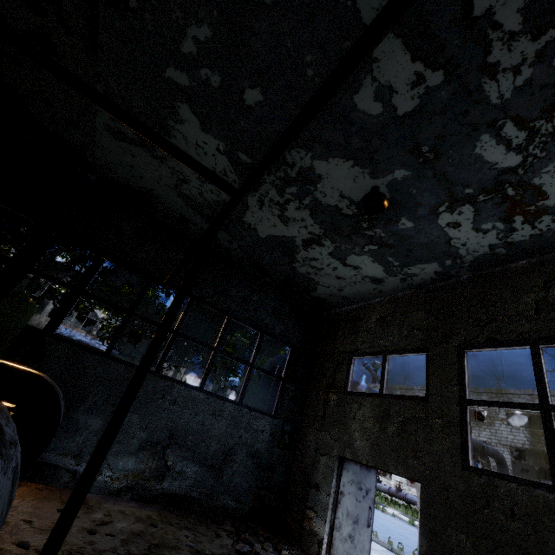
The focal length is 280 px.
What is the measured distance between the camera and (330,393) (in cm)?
888

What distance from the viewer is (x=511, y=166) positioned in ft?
14.9

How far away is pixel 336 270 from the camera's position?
8.48 metres

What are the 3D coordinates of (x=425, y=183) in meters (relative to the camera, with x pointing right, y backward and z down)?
(2.78, -5.23, -1.77)

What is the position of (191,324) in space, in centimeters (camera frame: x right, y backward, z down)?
(-439, -1413, 241)

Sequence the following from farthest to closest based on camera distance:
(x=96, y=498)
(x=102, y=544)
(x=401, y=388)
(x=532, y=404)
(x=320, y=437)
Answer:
(x=401, y=388)
(x=320, y=437)
(x=96, y=498)
(x=532, y=404)
(x=102, y=544)

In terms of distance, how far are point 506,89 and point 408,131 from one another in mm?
1252

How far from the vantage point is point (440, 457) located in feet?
18.3

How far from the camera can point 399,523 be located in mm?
16422

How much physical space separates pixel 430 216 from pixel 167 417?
313 inches

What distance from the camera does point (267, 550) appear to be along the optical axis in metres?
6.05

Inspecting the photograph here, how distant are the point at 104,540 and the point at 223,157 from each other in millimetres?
7208

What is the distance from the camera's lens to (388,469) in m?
6.30

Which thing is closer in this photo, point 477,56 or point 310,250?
point 477,56

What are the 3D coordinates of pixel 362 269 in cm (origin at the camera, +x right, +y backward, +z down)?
(246, -808, -24)

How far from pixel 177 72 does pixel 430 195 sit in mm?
5129

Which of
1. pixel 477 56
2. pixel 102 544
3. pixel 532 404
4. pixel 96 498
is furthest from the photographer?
pixel 96 498

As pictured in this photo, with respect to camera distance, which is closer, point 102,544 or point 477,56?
point 477,56

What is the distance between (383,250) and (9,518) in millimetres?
8585

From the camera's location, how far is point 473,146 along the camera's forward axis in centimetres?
444

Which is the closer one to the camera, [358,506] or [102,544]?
[102,544]

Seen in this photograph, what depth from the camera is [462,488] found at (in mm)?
5074

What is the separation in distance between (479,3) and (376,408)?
7754mm
